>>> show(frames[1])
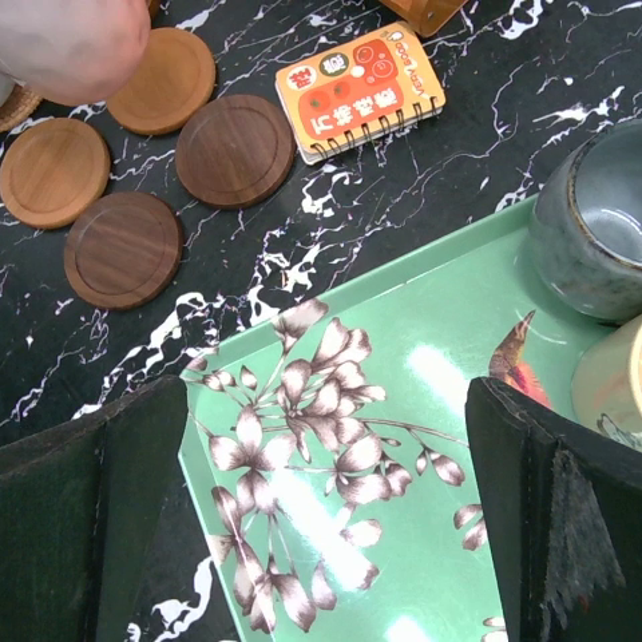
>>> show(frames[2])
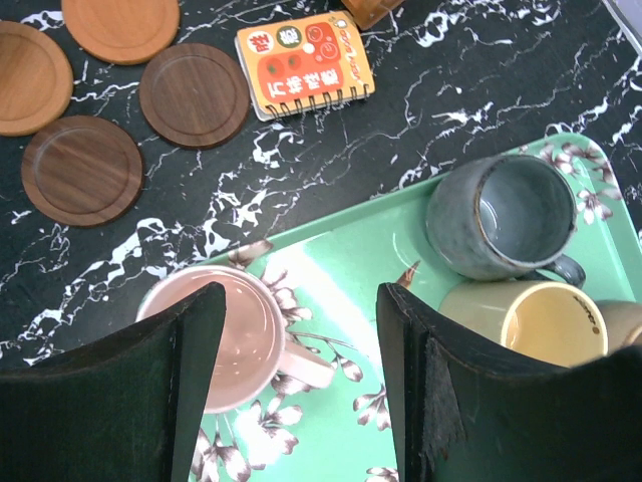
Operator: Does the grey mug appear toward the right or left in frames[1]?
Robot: right
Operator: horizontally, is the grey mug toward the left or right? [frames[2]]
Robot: right
